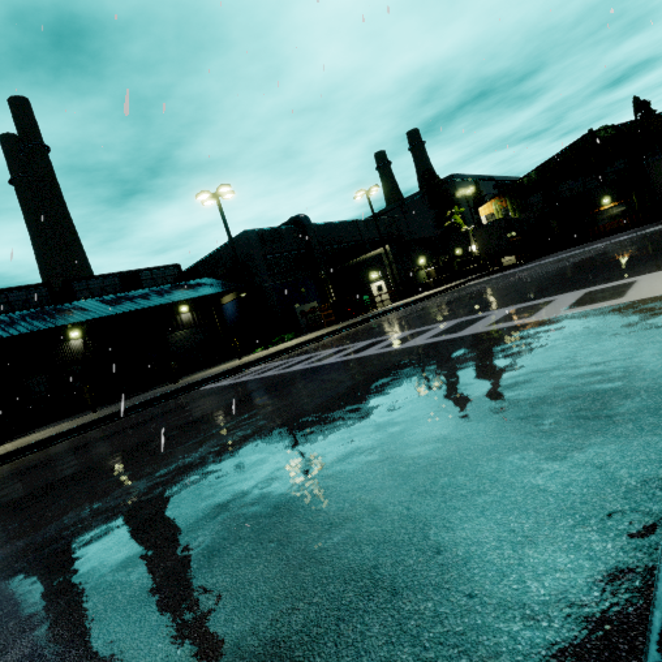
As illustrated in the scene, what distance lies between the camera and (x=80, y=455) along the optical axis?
855 cm

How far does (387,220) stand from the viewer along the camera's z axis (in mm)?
51935

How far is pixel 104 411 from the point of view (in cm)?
1657

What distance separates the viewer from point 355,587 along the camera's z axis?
1.92 meters

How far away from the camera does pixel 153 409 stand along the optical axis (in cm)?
1342

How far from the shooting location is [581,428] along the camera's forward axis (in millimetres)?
2822

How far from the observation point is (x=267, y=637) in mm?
1761

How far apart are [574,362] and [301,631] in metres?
3.69

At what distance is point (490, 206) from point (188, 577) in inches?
2125

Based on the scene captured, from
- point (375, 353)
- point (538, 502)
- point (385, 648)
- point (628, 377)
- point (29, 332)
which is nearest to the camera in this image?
point (385, 648)

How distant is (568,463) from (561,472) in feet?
0.36

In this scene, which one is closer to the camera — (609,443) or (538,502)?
(538,502)

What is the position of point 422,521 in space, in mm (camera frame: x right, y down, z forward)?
(485, 1025, 2283)

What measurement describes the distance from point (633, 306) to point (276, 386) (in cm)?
665

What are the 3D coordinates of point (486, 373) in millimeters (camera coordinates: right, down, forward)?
(1772, 486, 4916)

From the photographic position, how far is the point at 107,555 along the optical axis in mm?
3075

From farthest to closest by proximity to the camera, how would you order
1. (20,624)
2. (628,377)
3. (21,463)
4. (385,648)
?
(21,463) > (628,377) > (20,624) > (385,648)

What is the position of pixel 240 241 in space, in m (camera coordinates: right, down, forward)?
(-8.13, -7.91, 36.44)

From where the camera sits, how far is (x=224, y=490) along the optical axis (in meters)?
3.71

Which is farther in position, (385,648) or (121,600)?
(121,600)

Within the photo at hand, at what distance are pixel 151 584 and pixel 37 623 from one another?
0.72m

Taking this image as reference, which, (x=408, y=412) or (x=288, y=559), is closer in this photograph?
(x=288, y=559)

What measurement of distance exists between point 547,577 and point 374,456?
1.83 m
